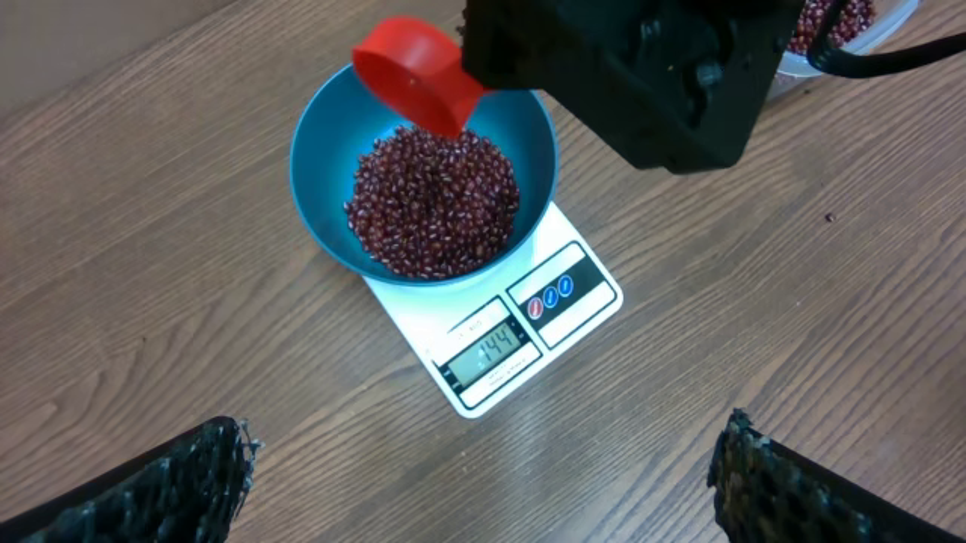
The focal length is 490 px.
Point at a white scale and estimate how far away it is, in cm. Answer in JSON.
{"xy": [491, 325], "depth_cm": 35.9}
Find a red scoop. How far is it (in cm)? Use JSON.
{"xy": [408, 55], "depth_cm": 21.8}
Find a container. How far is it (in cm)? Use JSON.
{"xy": [880, 29], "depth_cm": 37.2}
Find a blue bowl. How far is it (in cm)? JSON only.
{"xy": [347, 118], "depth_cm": 34.3}
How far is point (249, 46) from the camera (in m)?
0.445
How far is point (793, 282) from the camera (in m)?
0.390
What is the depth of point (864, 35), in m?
0.371
